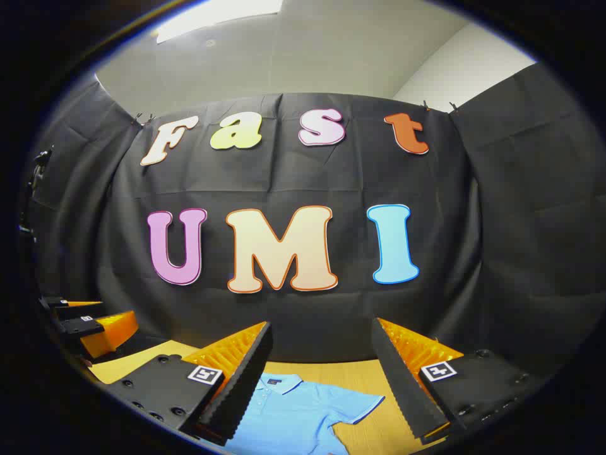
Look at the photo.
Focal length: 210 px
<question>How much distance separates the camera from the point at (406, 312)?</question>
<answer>57.6 cm.</answer>
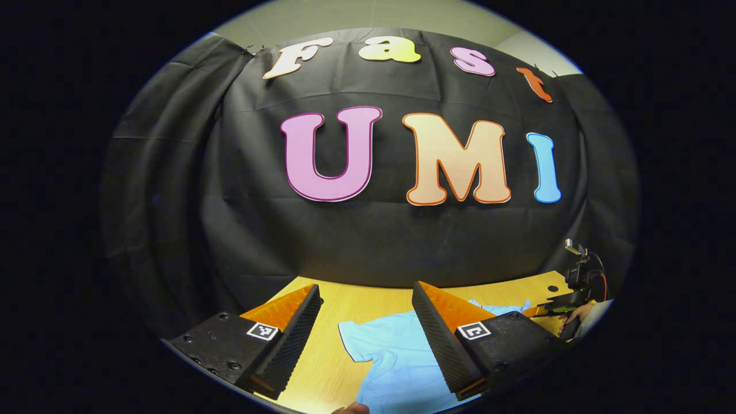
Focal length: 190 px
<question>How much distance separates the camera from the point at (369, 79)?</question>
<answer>46.2 cm.</answer>
